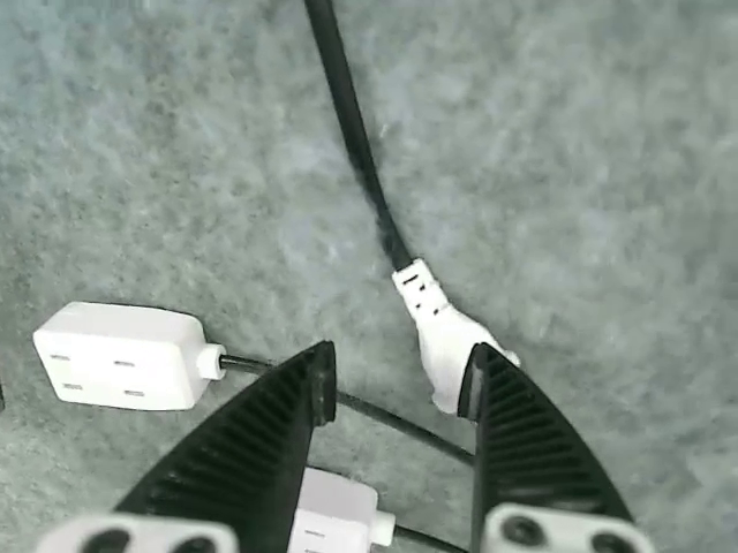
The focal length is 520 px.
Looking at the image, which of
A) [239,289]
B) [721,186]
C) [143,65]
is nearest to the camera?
[721,186]

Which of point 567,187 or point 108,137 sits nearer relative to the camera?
point 567,187

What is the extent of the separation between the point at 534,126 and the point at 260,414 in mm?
84

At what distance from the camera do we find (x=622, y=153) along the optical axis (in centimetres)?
11.3

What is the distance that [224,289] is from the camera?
16.0 cm

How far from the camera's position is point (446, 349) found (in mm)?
138

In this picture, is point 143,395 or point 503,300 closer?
point 503,300

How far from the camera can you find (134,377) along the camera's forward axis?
161 millimetres

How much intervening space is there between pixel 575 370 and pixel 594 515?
0.068 meters

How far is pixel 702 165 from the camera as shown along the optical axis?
0.361ft

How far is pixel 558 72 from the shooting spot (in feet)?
0.357

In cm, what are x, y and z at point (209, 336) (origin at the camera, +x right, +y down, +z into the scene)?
(-5.6, 2.0, 17.1)

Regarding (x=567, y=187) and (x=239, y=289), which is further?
(x=239, y=289)

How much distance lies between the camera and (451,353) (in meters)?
0.138

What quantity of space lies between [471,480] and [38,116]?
17.1cm

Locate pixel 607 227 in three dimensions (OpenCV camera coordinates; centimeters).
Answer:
(5.3, -1.2, 12.1)

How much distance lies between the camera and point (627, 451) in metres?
0.150

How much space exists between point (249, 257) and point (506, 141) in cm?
7.9

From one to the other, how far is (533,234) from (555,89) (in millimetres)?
33

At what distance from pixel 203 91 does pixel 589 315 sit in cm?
11.3

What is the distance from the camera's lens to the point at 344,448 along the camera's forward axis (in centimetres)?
18.0

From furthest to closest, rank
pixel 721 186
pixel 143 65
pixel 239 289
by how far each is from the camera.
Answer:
pixel 239 289
pixel 143 65
pixel 721 186

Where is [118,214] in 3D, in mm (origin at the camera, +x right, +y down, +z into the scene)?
(-78, -19, 157)
